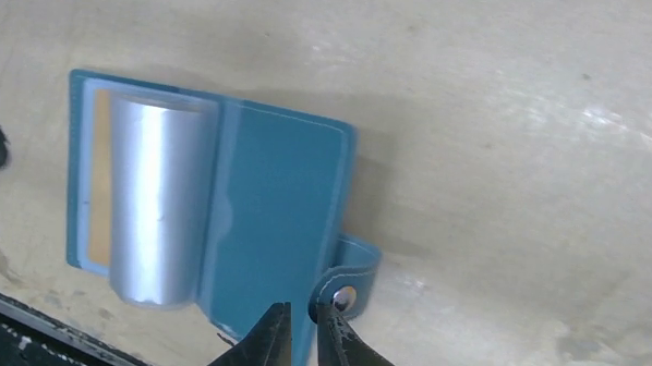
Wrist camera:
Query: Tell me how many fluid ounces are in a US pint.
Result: There are 16 US fluid ounces in a US pint.
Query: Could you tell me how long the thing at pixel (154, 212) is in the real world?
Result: 0.093m
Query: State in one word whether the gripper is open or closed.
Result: Closed
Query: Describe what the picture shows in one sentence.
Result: A dark two-fingered gripper reaches toward an open teal wallet-like case with a snap strap and a shiny silver piece, lying on a pale, mottled surface.
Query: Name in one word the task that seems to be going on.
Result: Grasping
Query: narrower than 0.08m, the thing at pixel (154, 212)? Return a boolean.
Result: true
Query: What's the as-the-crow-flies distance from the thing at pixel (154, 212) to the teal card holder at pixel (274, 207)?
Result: 0.055m
